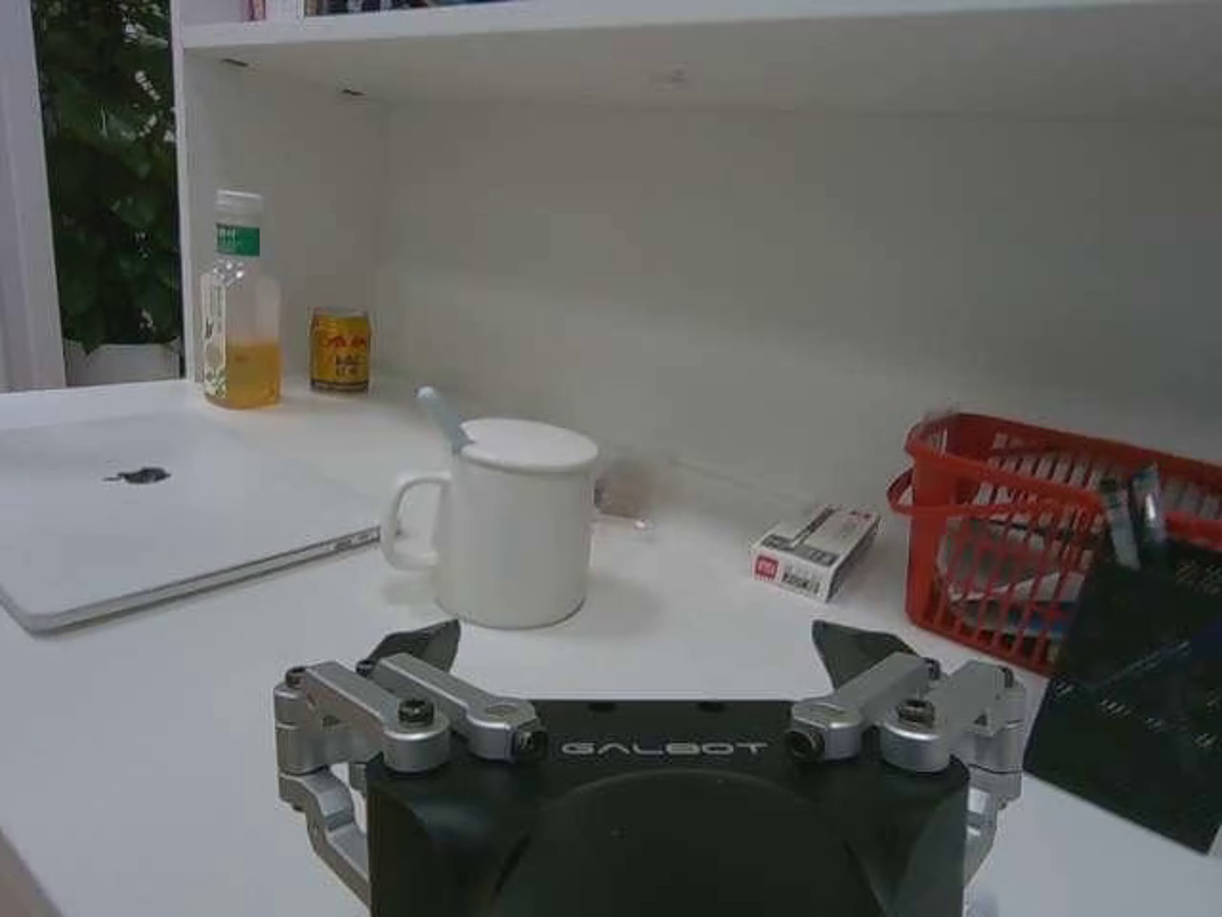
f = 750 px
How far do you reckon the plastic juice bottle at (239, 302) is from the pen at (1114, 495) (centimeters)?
70.5 centimeters

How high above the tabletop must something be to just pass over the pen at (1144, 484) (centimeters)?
13.7 centimeters

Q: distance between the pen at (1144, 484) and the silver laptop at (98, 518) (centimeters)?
56.7 centimeters

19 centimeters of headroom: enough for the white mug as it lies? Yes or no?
yes

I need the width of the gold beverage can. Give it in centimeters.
6.0 centimeters

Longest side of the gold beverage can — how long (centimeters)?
8.5 centimeters

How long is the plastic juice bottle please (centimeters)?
20.3 centimeters

